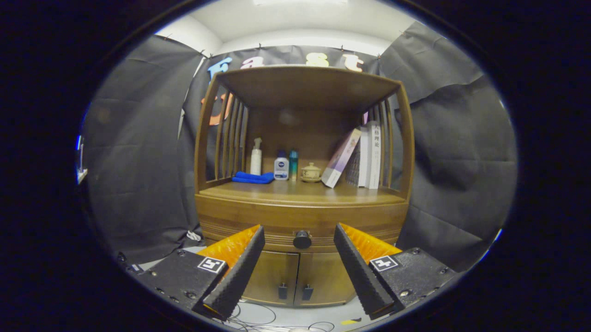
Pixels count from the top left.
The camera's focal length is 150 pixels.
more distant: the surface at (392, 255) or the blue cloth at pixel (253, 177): blue cloth at pixel (253, 177)
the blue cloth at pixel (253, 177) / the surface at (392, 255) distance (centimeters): 49
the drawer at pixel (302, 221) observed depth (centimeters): 29
